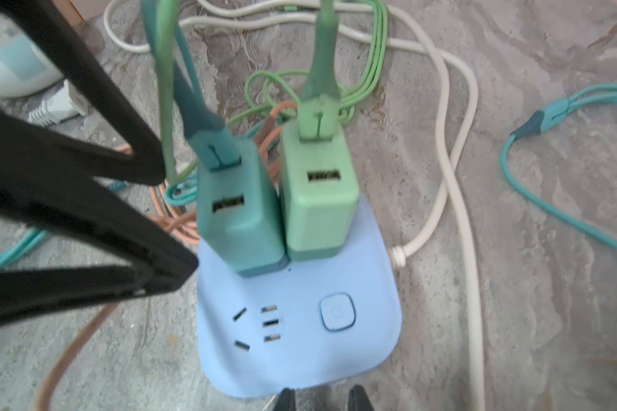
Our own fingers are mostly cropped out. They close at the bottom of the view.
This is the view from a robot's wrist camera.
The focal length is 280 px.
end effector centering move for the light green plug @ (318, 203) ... 0.2 cm right, 5.5 cm up
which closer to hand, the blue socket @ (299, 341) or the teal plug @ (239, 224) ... the blue socket
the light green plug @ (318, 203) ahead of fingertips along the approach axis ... 3.2 cm
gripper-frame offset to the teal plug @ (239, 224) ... 2.6 cm left, 4.8 cm up, 3.1 cm forward
